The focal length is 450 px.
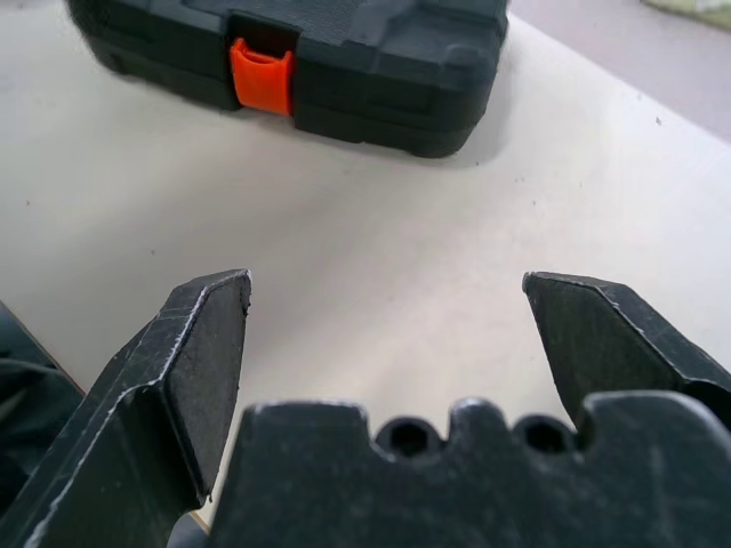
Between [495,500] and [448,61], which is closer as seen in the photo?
[495,500]

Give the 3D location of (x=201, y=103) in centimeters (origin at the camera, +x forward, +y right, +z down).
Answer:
(25.7, -9.0, -9.6)

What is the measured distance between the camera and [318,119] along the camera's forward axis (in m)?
0.237

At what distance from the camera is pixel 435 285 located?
0.692 ft

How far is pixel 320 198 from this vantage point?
0.230m

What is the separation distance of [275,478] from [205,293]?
3.8 centimetres

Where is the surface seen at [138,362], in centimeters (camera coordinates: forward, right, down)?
(6.1, -3.0, 1.2)

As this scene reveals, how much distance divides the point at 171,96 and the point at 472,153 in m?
0.173

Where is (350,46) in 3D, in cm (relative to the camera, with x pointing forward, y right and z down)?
(21.6, -0.4, -10.8)

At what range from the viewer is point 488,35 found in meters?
0.241

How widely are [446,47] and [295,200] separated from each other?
107 mm

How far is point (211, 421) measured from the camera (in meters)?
0.072

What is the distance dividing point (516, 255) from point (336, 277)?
88mm

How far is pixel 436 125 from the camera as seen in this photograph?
23.3 centimetres

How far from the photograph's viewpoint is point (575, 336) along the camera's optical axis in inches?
3.27

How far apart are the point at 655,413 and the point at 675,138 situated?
0.936 feet

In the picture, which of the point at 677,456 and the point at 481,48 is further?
the point at 481,48

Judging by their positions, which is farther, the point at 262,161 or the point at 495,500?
the point at 262,161

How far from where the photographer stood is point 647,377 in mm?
64

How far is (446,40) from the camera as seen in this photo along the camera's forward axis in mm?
229

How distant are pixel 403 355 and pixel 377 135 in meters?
0.119
